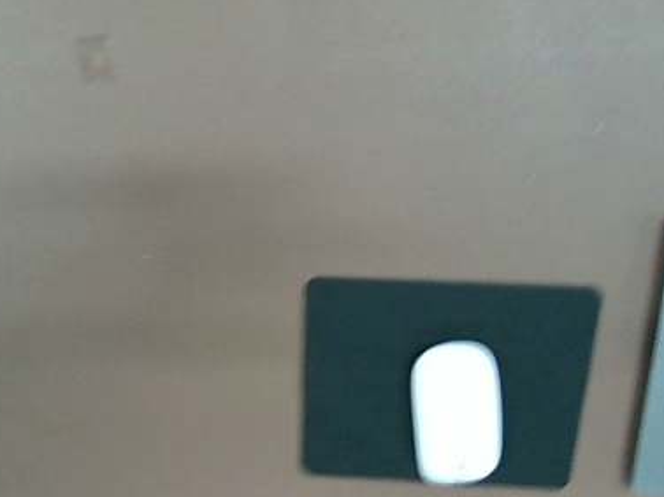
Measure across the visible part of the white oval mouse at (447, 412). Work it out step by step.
Physical span: about 6.3 cm
Endpoints: (413, 412), (501, 412)
Apparent span = 501 - 413 = 88 px
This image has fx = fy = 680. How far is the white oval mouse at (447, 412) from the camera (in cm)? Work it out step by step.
Depth = focal length * physical span / apparent span = 680 * 6.3 / 88 = 48.7 cm
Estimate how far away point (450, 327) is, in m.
0.49
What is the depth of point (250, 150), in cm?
46.4
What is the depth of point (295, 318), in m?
0.50
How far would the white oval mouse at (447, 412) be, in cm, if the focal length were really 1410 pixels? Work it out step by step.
Depth = focal length * physical span / apparent span = 1410 * 6.3 / 88 = 100.9 cm
